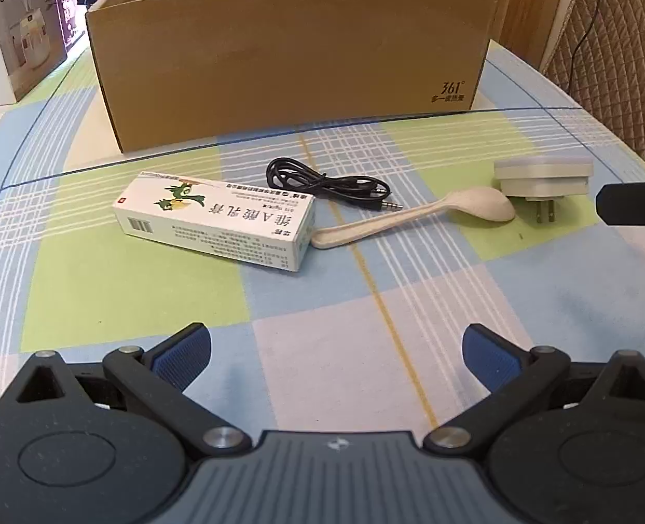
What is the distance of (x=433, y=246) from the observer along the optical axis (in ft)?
0.784

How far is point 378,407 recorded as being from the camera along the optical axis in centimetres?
17.3

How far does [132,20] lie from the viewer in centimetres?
20.1

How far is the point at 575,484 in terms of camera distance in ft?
0.141

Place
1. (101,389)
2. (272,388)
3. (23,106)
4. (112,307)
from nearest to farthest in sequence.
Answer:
1. (101,389)
2. (272,388)
3. (112,307)
4. (23,106)

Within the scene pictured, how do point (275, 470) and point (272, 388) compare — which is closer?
point (275, 470)

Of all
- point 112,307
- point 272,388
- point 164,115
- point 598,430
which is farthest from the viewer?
point 164,115

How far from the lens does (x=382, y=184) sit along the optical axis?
0.859ft

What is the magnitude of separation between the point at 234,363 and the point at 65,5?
60.1cm

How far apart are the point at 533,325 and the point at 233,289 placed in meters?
0.175

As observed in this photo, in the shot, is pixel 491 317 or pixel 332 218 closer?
pixel 491 317

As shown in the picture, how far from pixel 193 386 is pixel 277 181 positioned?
150 millimetres

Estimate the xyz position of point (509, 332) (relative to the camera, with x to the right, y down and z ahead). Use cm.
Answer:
(10.5, 4.2, 19.9)

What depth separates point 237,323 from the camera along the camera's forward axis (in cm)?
19.9

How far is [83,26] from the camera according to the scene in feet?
1.581

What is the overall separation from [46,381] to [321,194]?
0.216 metres

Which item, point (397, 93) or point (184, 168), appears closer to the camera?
point (184, 168)

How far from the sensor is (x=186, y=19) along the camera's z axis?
0.215m

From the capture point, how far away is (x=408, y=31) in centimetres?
26.5

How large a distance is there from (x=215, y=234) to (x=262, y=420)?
10.2cm

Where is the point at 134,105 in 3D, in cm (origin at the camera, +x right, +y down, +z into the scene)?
(-14.8, -11.8, 25.7)

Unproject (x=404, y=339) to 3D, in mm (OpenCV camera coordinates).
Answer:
(42, 41, 197)

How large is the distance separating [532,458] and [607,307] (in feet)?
0.728
